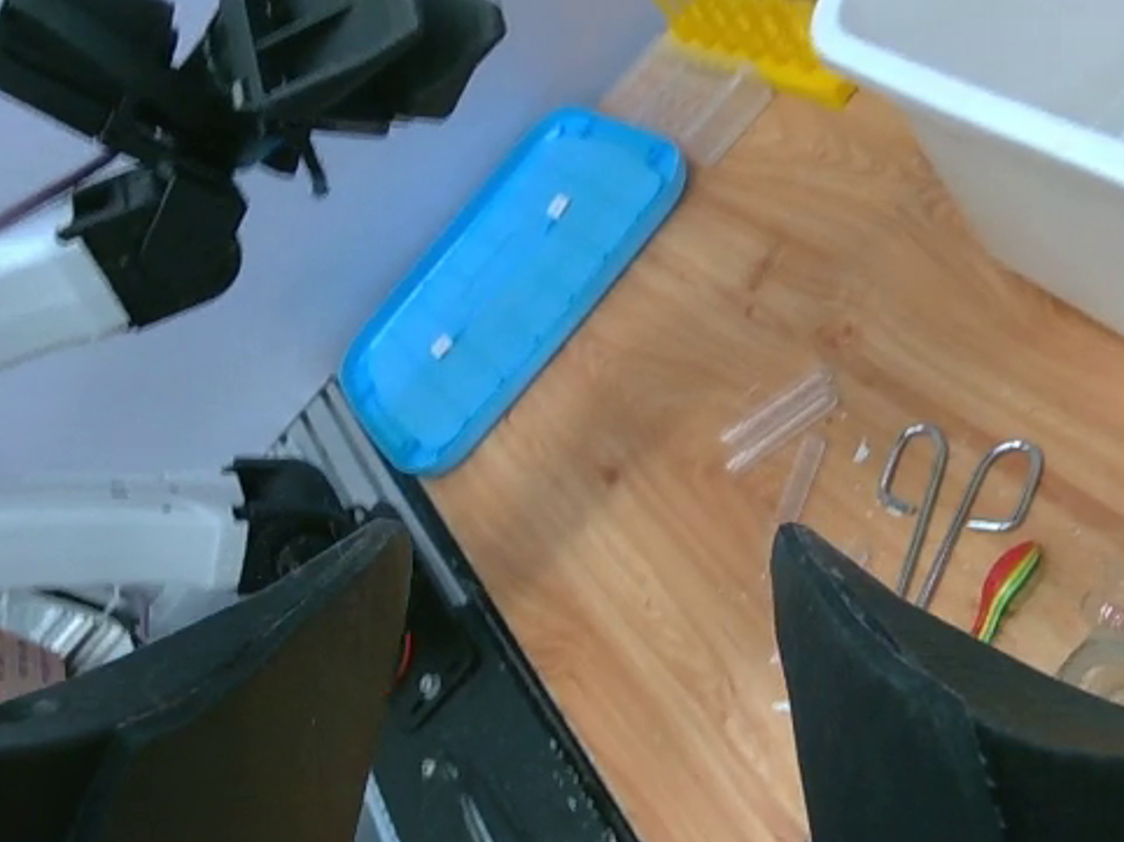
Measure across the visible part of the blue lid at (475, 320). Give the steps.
Real size ≈ 34.0 cm
Endpoints: (373, 441), (637, 129)
Size in pixels = √((637 - 373)² + (441 - 129)²) = 409 px
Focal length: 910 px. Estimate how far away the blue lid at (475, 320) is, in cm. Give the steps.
Distance = focal length × real size / size in pixels = 910 × 34.0 / 409 = 75.6 cm
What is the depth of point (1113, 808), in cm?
4.7
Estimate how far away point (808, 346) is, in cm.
55.5
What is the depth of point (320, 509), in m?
0.559
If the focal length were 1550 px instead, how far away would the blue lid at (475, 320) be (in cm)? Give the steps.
Distance = focal length × real size / size in pixels = 1550 × 34.0 / 409 = 128.9 cm
